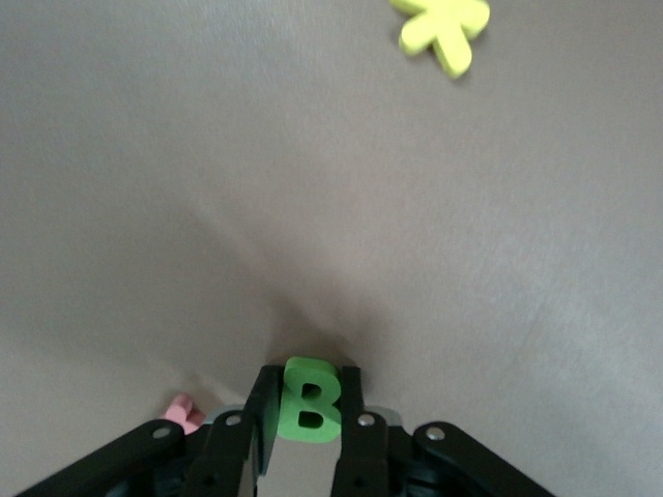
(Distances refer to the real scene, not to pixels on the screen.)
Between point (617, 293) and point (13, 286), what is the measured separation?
230mm

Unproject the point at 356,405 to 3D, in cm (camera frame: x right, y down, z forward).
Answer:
(0.7, 5.0, 13.0)

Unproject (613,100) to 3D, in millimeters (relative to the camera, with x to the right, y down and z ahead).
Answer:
(96, -52, 137)

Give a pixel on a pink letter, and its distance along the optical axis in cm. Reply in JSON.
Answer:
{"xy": [183, 412], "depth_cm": 15.5}

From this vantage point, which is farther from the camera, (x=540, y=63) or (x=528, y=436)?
(x=528, y=436)

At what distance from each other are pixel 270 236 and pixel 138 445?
0.077 meters

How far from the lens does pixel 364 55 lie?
136 mm

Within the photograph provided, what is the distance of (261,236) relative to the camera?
0.485ft

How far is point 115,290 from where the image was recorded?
0.501 feet

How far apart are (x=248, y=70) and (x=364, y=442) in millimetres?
123

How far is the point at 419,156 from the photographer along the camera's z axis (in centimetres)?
14.2

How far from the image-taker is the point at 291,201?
0.477 feet

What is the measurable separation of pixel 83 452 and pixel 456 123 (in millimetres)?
198

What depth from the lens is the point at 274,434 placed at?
0.471 feet

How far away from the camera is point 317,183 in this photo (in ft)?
0.473

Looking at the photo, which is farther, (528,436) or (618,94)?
(528,436)

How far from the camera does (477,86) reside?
5.39 inches
